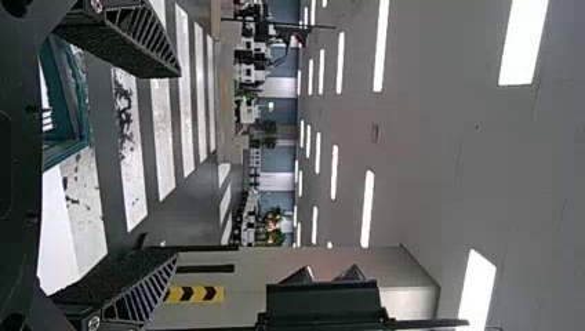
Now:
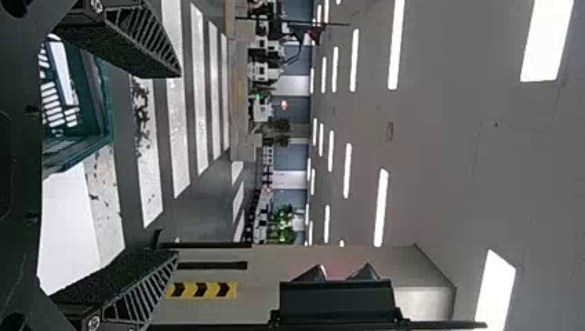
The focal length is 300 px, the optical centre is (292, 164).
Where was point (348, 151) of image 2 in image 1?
[334, 152]
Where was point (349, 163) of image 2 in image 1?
[336, 165]
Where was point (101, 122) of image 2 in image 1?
[76, 126]
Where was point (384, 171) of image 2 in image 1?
[370, 173]
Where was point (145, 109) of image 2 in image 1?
[128, 111]
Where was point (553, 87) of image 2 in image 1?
[529, 91]
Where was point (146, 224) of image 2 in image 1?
[130, 228]
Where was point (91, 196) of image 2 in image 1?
[71, 200]
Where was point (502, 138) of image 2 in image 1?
[483, 140]
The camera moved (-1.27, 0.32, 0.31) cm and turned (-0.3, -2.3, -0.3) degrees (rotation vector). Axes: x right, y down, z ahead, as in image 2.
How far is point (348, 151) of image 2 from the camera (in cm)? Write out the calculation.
Match in image 1: (334, 152)
Lens distortion: small
Corrected for the turn = (334, 152) rotated by (0.3, 2.3, 0.3) degrees = (346, 151)
Parallax in x = 346 - 348 = -2 px, too small to triangulate
Depth ≈ 672.9 cm
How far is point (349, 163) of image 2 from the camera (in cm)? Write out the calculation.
Match in image 1: (336, 165)
Lens distortion: small
Corrected for the turn = (336, 165) rotated by (0.3, 2.3, 0.3) degrees = (348, 164)
Parallax in x = 348 - 349 = -1 px, too small to triangulate
Depth ≈ 655.6 cm
